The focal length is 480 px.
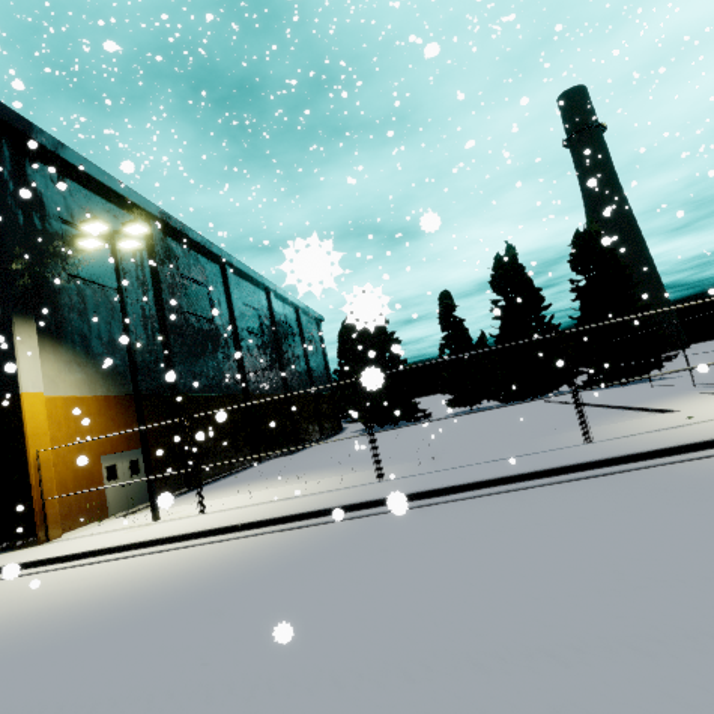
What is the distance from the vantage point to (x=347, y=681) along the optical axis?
14.5 ft

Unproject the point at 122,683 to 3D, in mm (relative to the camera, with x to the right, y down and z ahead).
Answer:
(-2582, 3574, 5263)

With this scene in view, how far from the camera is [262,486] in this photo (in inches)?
784

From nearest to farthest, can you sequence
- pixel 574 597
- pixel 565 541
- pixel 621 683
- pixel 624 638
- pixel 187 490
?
pixel 621 683 < pixel 624 638 < pixel 574 597 < pixel 565 541 < pixel 187 490

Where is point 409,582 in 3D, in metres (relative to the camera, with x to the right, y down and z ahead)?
(0.68, 2.99, 6.52)

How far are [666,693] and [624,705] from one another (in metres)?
0.33

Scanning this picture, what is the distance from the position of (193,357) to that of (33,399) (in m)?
13.1

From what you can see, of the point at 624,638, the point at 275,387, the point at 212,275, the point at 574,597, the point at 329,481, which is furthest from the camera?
the point at 275,387

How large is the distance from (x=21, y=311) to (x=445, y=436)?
19.1 meters

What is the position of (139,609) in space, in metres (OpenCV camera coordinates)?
(-3.51, 4.04, 7.67)

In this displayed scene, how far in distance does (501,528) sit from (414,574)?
2.08 m

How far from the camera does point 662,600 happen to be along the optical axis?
479cm

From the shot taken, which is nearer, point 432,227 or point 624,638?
point 432,227

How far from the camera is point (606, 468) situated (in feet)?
34.5

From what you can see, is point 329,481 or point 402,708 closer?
point 402,708

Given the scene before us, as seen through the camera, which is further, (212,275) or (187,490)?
(212,275)

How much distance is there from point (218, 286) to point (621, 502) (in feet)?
105

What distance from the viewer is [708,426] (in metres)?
11.9

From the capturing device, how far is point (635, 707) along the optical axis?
3.44 metres

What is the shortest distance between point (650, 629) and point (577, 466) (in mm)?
6689

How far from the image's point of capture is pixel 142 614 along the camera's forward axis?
7422 mm

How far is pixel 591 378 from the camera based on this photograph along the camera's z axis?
3786 centimetres

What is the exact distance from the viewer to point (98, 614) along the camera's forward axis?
7.86 meters
